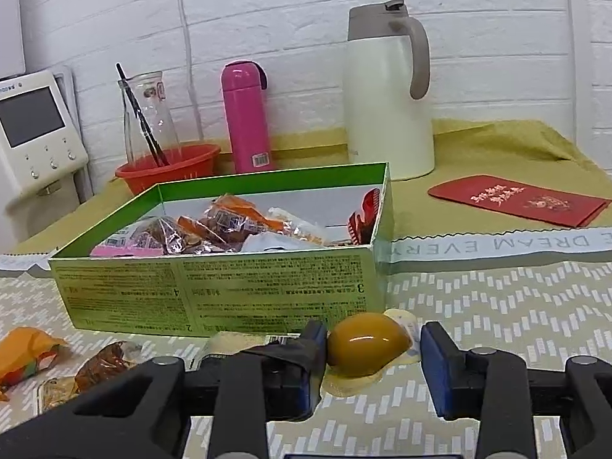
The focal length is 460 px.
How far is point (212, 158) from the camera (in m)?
0.733
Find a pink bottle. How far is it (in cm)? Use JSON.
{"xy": [246, 116], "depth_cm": 71.4}
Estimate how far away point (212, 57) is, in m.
0.769
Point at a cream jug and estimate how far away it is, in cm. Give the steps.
Pixel: (388, 95)
Edge pixels: (382, 2), (391, 178)
Size in the image = √((391 − 382)² + (178 − 2)²) = 176 px
Real size ≈ 26.2 cm
Distance from the camera = focal length × real size ÷ size in the image = 460 × 26.2 ÷ 176 = 68.5 cm
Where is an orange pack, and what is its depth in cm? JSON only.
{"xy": [19, 360], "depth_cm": 26.7}
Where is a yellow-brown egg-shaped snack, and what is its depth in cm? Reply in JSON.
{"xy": [367, 352], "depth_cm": 12.5}
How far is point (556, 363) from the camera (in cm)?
26.7
